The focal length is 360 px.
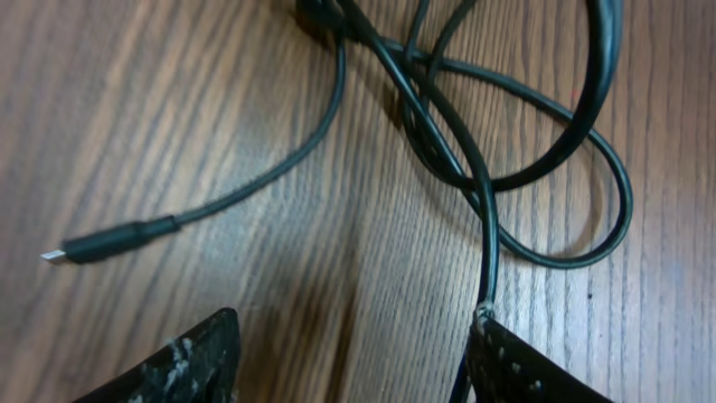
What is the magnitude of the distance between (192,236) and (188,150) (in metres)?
0.03

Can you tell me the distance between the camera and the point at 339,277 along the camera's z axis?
0.15 metres

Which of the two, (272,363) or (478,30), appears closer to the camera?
(272,363)

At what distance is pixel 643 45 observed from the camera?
7.12 inches

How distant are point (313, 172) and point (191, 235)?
0.174ft

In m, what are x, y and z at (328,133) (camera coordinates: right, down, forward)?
(-0.013, -0.029, 0.152)

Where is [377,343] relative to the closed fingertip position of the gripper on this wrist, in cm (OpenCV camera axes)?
(0.8, 2.2, 4.9)

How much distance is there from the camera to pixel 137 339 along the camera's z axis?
13.2cm

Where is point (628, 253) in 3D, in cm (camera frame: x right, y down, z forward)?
(12.4, 2.4, 16.5)

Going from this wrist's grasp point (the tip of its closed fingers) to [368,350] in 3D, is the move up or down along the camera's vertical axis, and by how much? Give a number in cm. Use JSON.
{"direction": "down", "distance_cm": 2.5}

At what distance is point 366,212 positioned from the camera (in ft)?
0.49

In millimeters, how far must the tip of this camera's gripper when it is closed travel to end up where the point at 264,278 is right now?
58

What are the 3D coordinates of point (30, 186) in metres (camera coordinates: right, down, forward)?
(-0.122, -0.006, 0.134)

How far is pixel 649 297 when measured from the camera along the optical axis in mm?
164

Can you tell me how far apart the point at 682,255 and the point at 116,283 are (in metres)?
0.24

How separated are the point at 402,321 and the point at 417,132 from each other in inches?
3.07

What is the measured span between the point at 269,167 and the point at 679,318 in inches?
7.71

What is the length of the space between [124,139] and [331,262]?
0.308 ft

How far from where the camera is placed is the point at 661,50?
0.597 feet

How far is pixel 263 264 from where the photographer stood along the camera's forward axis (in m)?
0.14

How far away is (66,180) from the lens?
13.6 cm

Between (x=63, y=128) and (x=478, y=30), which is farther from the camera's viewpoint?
(x=478, y=30)

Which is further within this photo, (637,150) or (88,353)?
(637,150)

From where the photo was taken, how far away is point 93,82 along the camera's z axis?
0.464 ft

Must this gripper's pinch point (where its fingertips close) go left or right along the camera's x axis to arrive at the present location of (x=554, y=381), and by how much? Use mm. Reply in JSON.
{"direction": "right", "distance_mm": 34}
